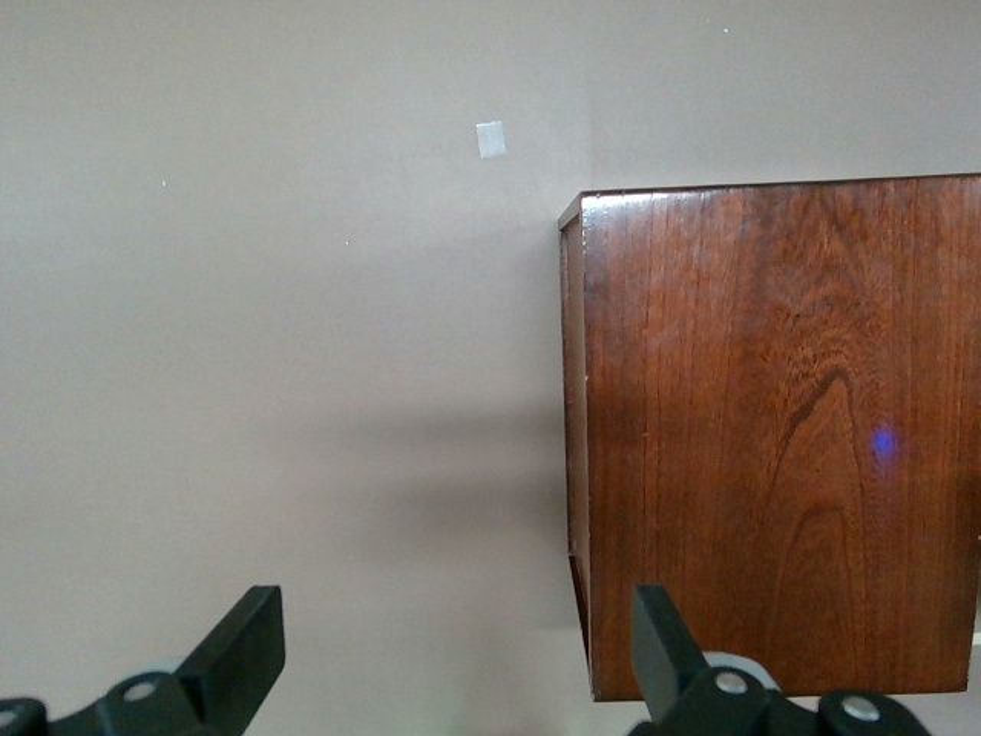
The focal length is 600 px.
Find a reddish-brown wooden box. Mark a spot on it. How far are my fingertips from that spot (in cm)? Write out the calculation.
Where the fingertips would meet: pixel (457, 599), depth ≈ 16.4 cm
Reddish-brown wooden box: pixel (771, 341), depth ≈ 36.3 cm
Forward = object depth - fingertip depth = 36.3 - 16.4 = 19.9 cm
Right of the fingertips ≈ 18.0 cm
Down from the fingertips ≈ -8.3 cm
Total distance = √(forward² + right² + down²) = √(19.9² + 18.0² + (-8.3)²) = 28.1 cm
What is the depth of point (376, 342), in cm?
57.9
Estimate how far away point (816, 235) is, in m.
0.351
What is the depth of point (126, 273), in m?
0.574
